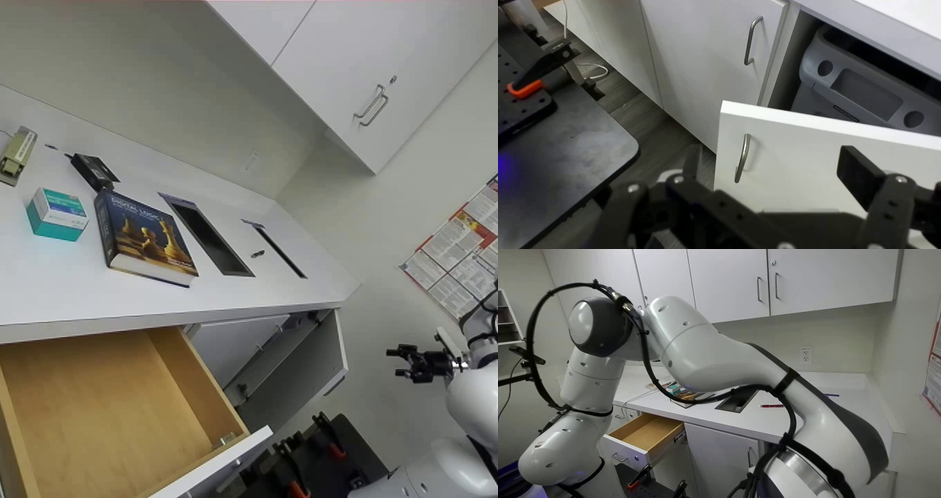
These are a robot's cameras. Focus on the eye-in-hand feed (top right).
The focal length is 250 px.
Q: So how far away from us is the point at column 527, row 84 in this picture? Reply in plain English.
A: Looks like 14.5 inches.
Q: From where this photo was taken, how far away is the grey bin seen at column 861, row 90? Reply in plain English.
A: Depth: 19.5 inches.
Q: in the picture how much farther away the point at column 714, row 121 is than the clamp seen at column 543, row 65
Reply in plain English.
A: Close to 21.2 inches.
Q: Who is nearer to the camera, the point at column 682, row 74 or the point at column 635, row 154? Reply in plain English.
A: The point at column 635, row 154 is closer to the camera.
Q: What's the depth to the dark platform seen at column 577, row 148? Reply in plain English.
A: 13.8 inches or so.
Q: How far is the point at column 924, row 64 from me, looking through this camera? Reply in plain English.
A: 13.6 inches.
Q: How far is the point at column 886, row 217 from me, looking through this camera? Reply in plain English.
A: 3.3 inches or so.
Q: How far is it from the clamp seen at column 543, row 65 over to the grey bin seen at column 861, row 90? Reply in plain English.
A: roughly 21.6 inches
